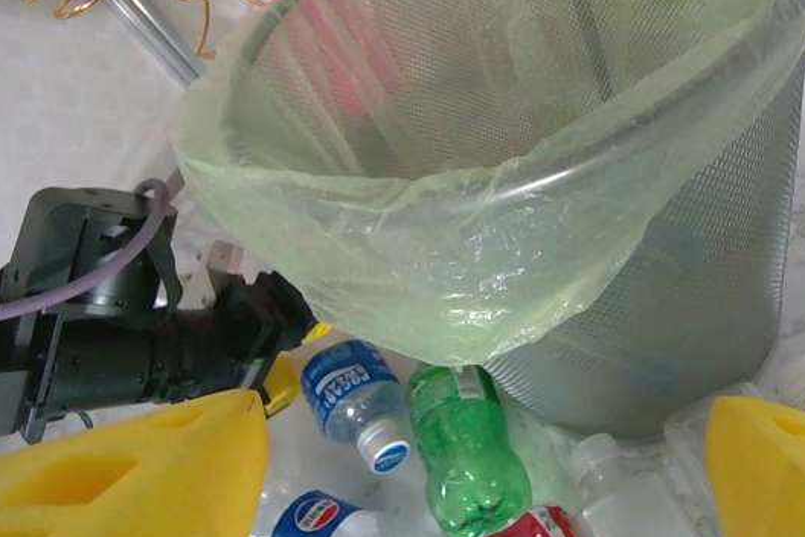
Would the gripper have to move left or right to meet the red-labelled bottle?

right

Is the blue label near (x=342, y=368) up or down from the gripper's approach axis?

down

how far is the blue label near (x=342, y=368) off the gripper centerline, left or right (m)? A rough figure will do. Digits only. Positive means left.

0.10

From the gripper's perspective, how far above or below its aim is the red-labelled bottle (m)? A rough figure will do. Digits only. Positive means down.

0.22

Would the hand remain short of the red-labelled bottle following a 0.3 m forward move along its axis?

No.

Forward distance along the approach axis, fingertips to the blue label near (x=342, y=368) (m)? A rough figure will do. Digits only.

0.26

